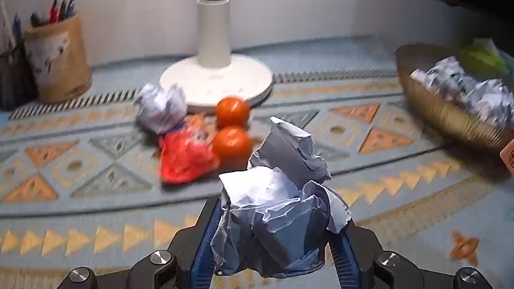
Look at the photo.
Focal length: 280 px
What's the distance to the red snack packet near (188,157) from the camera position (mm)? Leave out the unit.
247
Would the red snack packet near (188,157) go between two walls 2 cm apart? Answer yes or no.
No.
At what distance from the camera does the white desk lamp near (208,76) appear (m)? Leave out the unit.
0.381
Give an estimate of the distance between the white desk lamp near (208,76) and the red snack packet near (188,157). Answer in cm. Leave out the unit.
16.7
